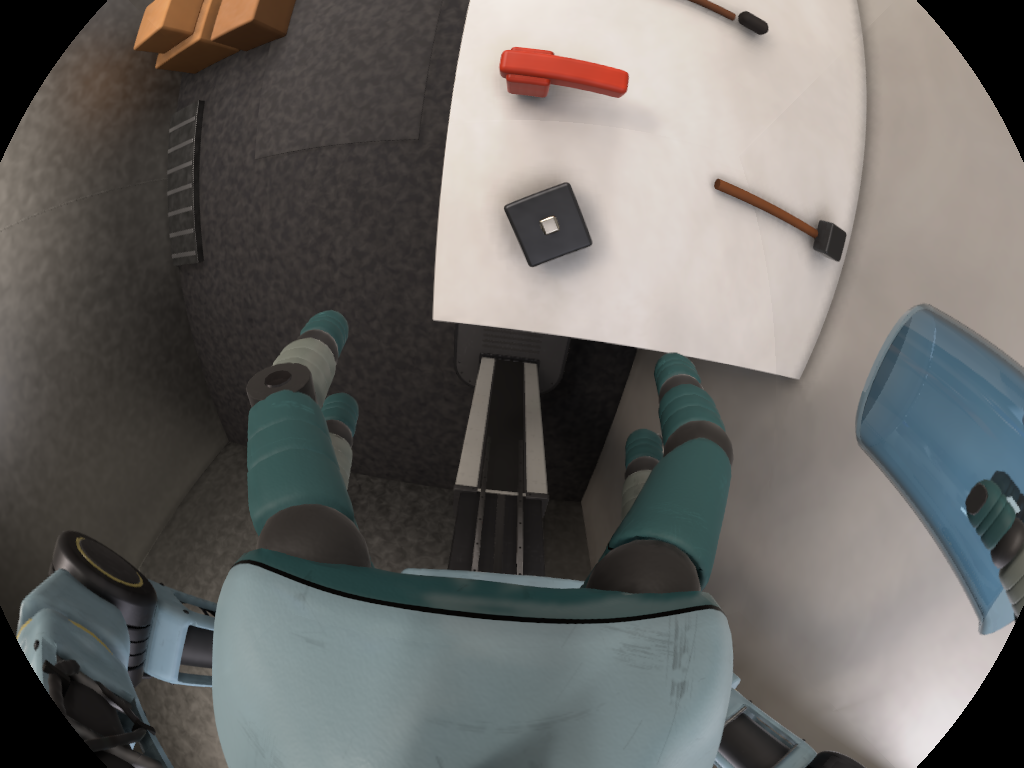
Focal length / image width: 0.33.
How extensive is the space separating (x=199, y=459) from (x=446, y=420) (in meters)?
1.91

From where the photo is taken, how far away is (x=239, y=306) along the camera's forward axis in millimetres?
1405

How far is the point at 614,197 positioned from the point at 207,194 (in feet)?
6.66

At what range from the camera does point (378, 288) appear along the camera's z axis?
1383 millimetres

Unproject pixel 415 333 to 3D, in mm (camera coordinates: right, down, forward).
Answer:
(-446, -233, 1497)

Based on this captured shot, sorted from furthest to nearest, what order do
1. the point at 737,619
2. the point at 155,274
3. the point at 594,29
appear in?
the point at 155,274 > the point at 737,619 > the point at 594,29

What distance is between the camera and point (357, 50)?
791 mm

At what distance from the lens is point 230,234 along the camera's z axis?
1.19 meters

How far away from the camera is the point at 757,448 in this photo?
0.65 m

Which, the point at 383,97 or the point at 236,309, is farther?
the point at 236,309

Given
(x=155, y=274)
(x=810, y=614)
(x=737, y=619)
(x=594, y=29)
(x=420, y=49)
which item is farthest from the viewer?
(x=155, y=274)

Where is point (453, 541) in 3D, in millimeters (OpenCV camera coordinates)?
(-114, 307, 600)

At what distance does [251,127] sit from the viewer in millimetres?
916

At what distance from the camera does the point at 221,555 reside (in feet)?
4.03

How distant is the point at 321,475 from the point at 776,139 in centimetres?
66.4

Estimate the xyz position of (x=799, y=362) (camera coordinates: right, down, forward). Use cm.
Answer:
(59.9, -4.5, 51.9)

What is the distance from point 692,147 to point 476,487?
0.76 metres

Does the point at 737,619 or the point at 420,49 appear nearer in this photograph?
the point at 737,619

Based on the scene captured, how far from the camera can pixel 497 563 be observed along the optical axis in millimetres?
567

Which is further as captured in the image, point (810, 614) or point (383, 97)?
point (383, 97)

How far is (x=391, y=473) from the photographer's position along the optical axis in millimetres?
1994

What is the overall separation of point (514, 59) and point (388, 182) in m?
1.12

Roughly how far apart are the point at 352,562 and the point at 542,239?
1.363 ft
